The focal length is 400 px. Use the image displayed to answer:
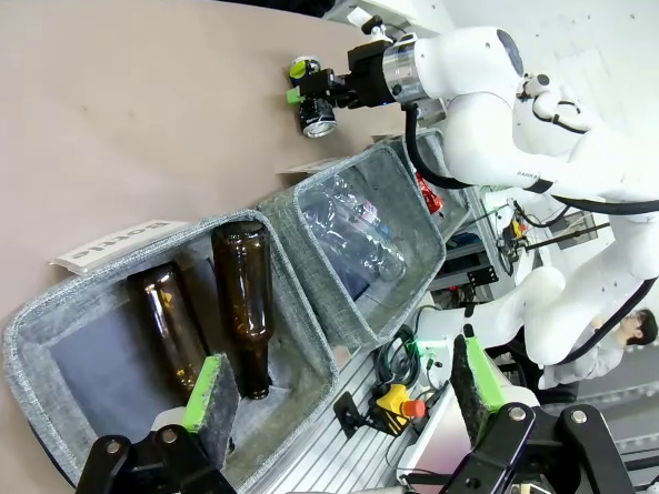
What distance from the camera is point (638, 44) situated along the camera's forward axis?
2.420 m

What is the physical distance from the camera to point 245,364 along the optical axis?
0.399 metres

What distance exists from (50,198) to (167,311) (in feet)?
0.511

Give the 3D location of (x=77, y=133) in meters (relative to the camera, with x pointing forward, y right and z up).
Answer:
(0.341, -0.254, 0.115)

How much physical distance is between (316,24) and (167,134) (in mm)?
503

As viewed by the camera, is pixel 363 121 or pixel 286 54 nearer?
pixel 286 54

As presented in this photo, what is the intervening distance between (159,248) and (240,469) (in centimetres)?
22.0

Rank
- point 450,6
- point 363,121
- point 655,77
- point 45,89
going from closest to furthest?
point 45,89 < point 363,121 < point 655,77 < point 450,6

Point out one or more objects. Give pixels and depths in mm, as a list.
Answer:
- Bottle bin [72, 312]: 298 mm

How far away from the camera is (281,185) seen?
566mm

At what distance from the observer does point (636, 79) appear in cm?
253.2

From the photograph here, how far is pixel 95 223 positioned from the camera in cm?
34.2

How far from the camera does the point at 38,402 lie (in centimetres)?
20.4

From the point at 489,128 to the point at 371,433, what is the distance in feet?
2.128

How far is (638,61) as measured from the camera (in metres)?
2.468

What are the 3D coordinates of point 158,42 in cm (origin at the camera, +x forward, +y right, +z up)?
(44.4, -22.1, 26.5)

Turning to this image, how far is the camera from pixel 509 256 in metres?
2.133

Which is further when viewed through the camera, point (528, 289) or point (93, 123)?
point (528, 289)
